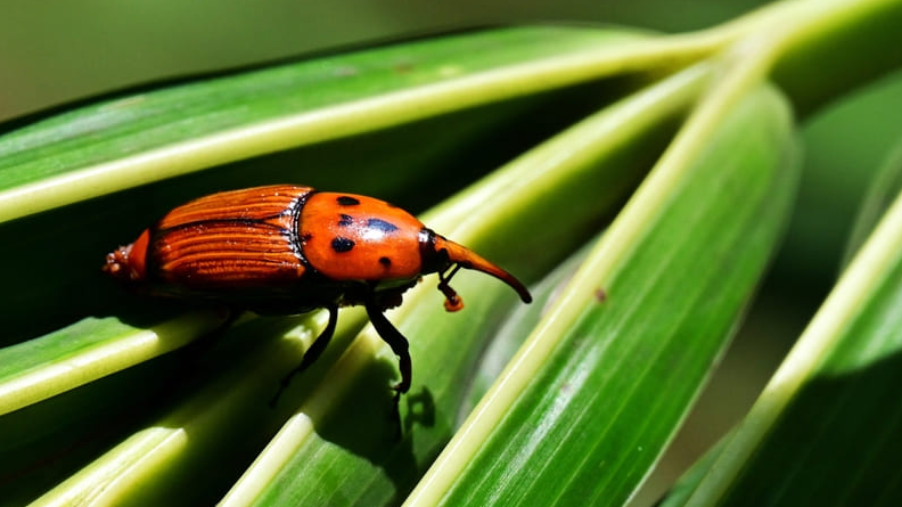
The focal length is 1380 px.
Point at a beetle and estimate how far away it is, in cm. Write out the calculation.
Location: (297, 260)
Endpoints: (109, 253), (526, 291)
Apparent span = √((526 − 109)² + (291 − 253)²) = 419 px
Real span ≈ 3.5 cm
Distance from the camera = focal length × real span ÷ apparent span = 1380 × 3.5 ÷ 419 = 11.5 cm
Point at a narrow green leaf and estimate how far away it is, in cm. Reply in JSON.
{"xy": [539, 491], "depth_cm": 10.2}
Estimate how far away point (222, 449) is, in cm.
10.2
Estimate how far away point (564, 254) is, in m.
0.12
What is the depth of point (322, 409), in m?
0.10
